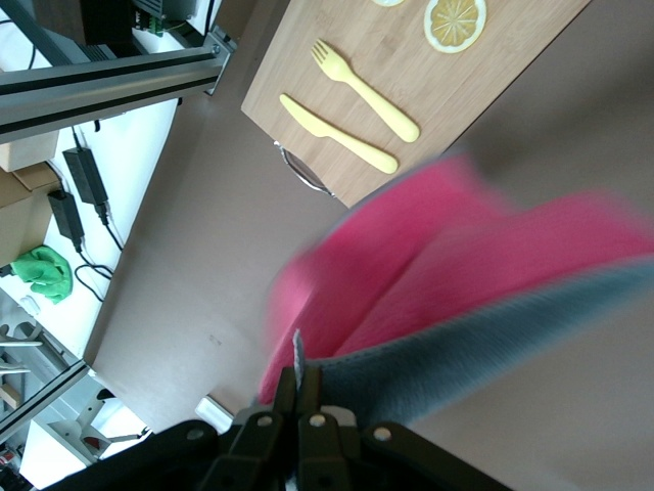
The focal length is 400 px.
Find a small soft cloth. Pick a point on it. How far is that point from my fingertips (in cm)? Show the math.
Where the fingertips would meet: at (303, 391), depth ≈ 16.4 cm
Small soft cloth: at (42, 266), depth ≈ 99.1 cm
Ahead = object depth - fingertip depth = 99.1 - 16.4 = 82.7 cm
Right of the fingertips ≈ -71.6 cm
Down from the fingertips ≈ -1.1 cm
Distance = √(ahead² + right² + down²) = √(82.7² + (-71.6)² + (-1.1)²) = 109.4 cm
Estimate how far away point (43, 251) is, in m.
0.994
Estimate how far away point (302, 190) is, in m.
0.572
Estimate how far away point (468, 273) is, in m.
0.189
